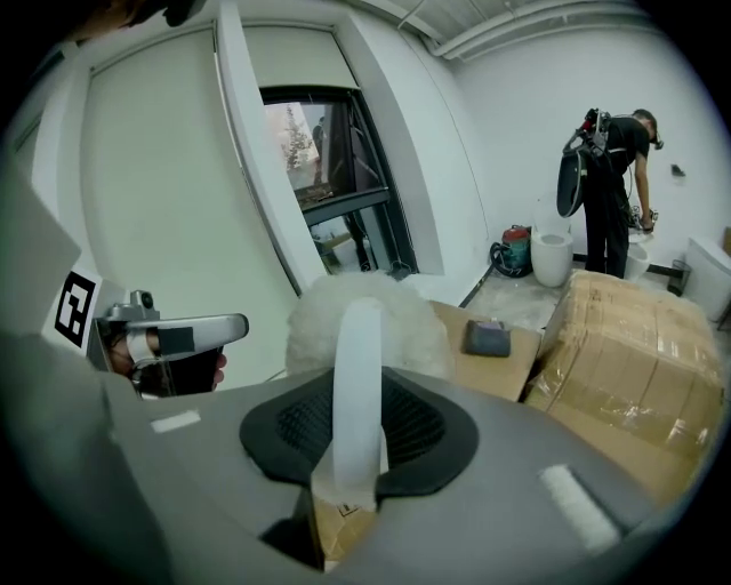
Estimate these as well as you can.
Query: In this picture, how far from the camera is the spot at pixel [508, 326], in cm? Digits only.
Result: 45.2
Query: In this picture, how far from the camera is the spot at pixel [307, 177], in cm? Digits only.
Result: 107.9
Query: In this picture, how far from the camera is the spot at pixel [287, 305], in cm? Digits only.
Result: 75.6
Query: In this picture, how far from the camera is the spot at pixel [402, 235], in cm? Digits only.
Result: 125.7
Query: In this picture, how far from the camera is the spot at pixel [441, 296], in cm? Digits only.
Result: 116.5
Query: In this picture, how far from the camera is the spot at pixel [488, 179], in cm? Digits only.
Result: 148.4
